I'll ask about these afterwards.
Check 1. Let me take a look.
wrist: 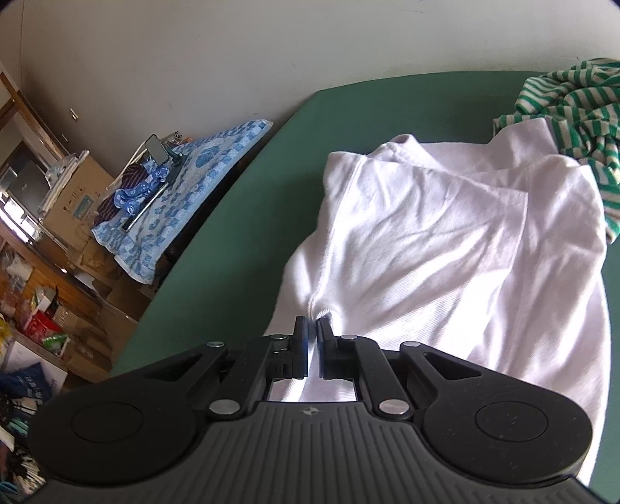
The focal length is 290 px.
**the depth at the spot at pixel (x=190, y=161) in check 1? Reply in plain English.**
From where the picture was taken, the spot at pixel (x=190, y=161) in check 1 is about 0.658 metres away.

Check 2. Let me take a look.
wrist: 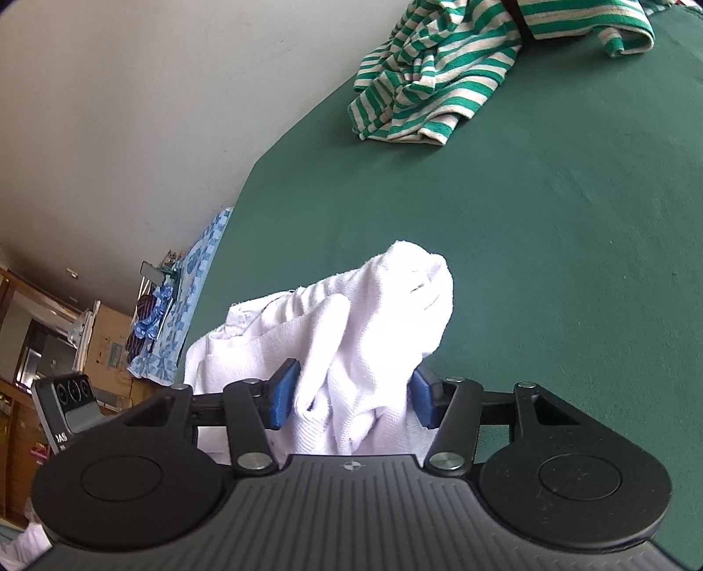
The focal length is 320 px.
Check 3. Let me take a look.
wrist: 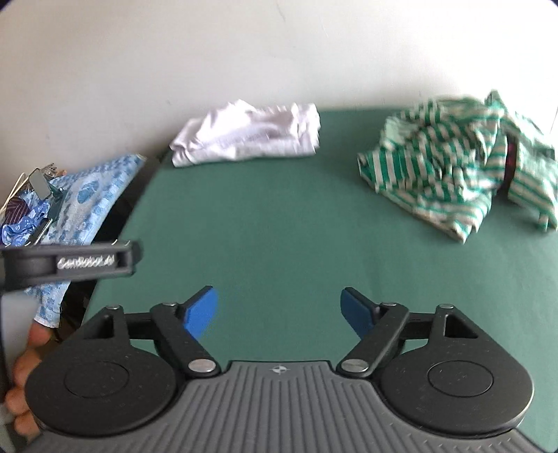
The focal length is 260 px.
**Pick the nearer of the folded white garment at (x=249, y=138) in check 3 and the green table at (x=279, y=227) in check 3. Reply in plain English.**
Of the green table at (x=279, y=227) in check 3 and the folded white garment at (x=249, y=138) in check 3, the one nearer the lens is the green table.

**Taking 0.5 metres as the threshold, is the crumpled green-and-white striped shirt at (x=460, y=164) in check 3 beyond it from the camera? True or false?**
False.

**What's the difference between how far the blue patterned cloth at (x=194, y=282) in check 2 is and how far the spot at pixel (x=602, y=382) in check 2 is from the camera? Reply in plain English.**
Behind the spot at pixel (x=602, y=382) in check 2, at a greater camera distance, sits the blue patterned cloth at (x=194, y=282) in check 2, by 0.610 metres.

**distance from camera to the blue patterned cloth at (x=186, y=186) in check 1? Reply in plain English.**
The estimated depth of the blue patterned cloth at (x=186, y=186) in check 1 from the camera is 0.591 metres.

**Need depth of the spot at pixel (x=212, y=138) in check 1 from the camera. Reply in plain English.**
The range from the camera to the spot at pixel (x=212, y=138) in check 1 is 0.711 metres.

